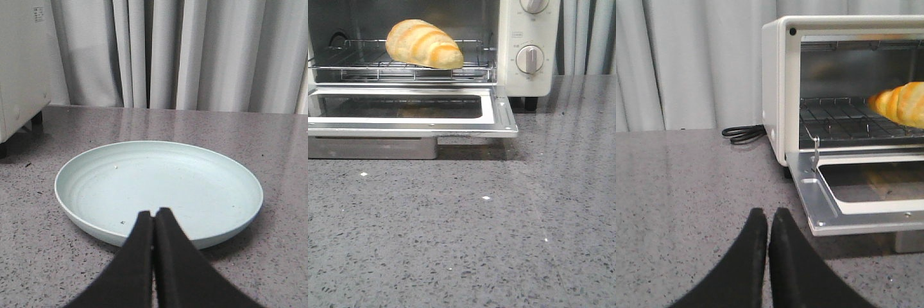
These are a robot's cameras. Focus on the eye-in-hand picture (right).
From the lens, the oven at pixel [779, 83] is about 36.3 cm away.
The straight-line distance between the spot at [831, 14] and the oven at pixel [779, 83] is 35.5 cm.
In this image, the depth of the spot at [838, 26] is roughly 34.6 cm.
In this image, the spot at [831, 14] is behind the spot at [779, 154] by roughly 23.5 cm.
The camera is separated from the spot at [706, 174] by 44.5 cm.
